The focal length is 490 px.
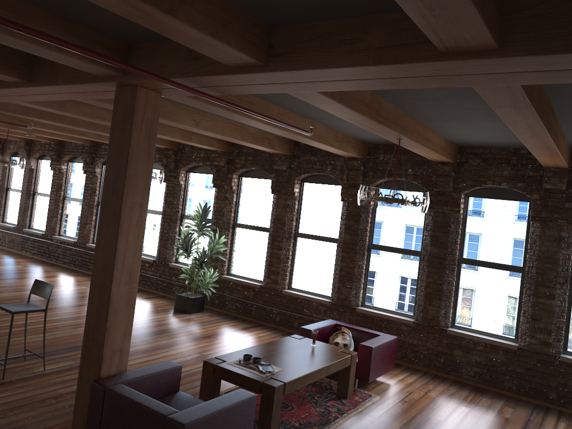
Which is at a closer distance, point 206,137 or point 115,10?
point 115,10

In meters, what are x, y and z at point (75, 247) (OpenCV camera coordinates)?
(-5.27, 1.39, 12.40)

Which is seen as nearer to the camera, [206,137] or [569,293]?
[569,293]

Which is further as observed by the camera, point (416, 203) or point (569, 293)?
point (569, 293)

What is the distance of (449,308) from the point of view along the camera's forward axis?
7351 mm

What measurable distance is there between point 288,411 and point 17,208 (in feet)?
39.9

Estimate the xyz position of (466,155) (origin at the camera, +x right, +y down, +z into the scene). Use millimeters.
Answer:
(2661, -533, 7309)

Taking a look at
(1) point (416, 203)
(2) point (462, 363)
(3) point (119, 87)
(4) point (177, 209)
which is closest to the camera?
(3) point (119, 87)

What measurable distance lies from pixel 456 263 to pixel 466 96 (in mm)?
3562

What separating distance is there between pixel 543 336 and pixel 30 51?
22.2 feet

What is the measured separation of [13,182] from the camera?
1468 centimetres

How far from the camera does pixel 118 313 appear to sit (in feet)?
14.1

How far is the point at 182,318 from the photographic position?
347 inches

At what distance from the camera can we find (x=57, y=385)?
209 inches

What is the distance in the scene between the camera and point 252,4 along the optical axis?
2985 millimetres

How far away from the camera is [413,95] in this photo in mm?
4715

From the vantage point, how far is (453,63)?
106 inches

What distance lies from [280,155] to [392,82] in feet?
19.0

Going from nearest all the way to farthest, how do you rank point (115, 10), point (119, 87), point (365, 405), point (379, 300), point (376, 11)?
point (115, 10) < point (376, 11) < point (119, 87) < point (365, 405) < point (379, 300)

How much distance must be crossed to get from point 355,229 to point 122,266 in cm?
471

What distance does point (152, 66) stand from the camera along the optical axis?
397cm

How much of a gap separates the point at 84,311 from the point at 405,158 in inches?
235

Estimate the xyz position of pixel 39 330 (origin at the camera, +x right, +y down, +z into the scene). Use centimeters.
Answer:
(-355, 200, 713)
